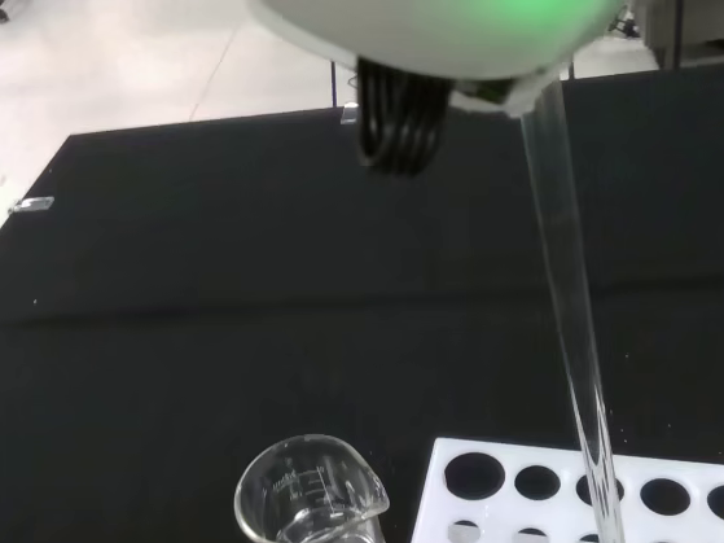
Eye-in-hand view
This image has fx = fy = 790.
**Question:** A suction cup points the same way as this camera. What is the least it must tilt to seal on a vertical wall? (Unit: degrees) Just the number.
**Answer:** 39

